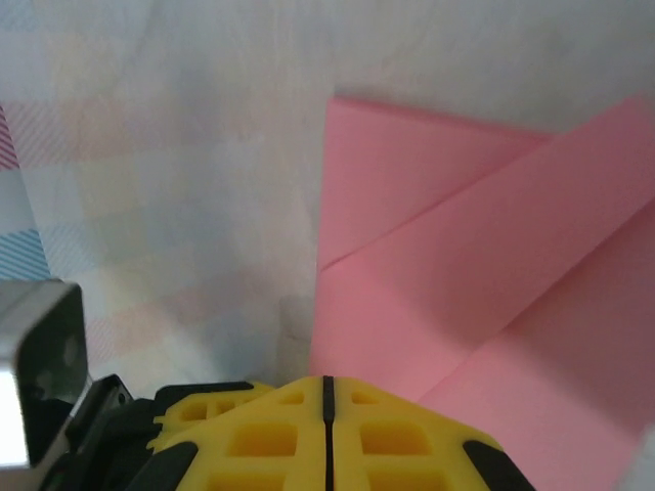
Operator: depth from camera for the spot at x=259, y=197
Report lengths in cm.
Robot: It's 15.3 centimetres away.
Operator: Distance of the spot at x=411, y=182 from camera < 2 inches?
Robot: No.
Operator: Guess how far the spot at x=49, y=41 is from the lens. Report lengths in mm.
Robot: Around 285 millimetres.
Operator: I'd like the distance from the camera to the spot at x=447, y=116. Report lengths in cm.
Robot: 9.2 centimetres from the camera.
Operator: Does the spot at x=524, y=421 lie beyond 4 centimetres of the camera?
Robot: Yes.
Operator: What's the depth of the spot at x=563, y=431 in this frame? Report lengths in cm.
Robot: 9.2 centimetres.
